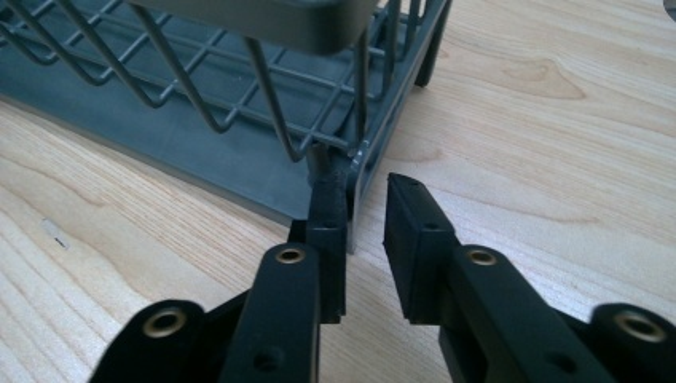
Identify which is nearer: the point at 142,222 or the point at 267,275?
the point at 267,275

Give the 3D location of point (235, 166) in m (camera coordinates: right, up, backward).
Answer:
(-0.041, 0.010, -0.140)

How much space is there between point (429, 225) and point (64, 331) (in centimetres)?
14.0

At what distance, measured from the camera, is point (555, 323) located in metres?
0.052

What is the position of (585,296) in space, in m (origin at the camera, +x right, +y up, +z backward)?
(0.090, -0.038, -0.124)

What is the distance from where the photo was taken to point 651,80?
6.50 inches

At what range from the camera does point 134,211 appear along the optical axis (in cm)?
15.0

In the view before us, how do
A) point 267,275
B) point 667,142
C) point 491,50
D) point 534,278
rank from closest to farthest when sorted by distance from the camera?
point 267,275
point 534,278
point 667,142
point 491,50

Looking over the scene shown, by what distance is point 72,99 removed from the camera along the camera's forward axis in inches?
6.52

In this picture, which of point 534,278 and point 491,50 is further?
point 491,50

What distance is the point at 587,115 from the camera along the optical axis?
0.519ft

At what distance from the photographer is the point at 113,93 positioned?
0.165 meters

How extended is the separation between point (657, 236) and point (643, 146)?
1.67 inches

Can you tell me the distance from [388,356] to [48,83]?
0.662ft

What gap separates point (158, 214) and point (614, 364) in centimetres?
15.4

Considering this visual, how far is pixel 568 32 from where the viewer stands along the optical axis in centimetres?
18.2

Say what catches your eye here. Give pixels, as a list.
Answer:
- basket (263,24)

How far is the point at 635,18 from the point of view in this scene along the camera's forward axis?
0.184 metres
